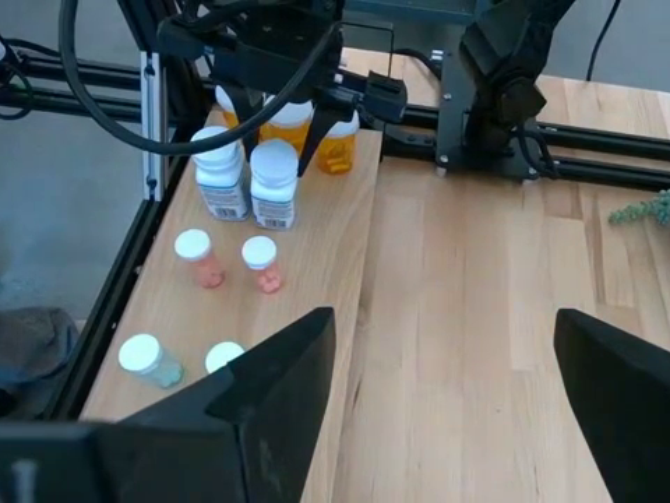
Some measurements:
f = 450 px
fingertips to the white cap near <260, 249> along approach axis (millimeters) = 238
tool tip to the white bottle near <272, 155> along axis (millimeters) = 279
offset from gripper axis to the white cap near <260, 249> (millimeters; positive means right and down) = [-123, 72]
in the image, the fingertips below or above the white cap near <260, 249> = below
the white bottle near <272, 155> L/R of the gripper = left
